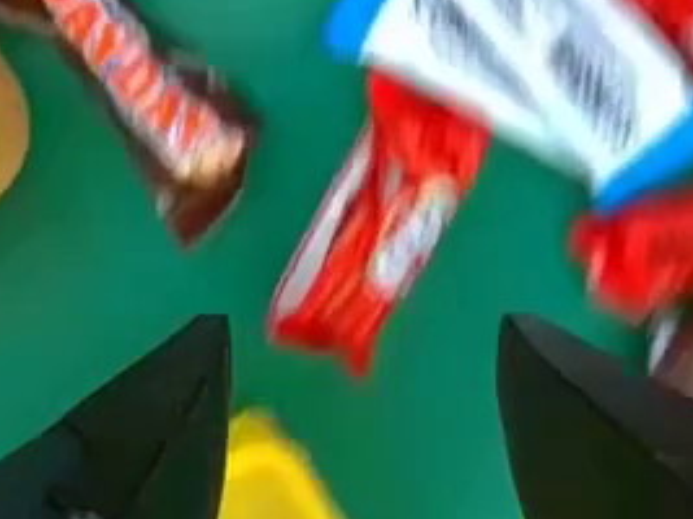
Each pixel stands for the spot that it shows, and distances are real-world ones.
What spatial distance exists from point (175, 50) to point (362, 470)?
0.131 meters

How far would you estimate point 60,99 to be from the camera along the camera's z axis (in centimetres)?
21.9

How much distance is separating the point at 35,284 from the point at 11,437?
0.156 feet

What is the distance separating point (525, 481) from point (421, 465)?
157 mm

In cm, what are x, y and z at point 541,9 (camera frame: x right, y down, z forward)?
(4.6, -6.0, 20.3)

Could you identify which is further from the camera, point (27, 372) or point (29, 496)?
point (27, 372)

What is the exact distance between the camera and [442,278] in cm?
23.8

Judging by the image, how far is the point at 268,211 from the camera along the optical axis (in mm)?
230

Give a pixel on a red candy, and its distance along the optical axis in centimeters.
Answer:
(367, 240), 21.8 centimeters

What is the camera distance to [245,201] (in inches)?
9.03

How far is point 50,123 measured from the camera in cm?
22.0

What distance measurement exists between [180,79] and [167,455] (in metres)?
0.141

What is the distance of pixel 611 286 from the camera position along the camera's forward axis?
0.756 ft

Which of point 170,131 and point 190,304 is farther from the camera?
point 190,304

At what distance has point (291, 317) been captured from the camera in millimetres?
223

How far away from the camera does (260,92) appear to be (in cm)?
22.2

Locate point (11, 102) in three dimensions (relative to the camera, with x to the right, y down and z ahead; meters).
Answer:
(-0.079, -0.037, 0.189)

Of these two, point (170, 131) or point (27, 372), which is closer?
point (170, 131)
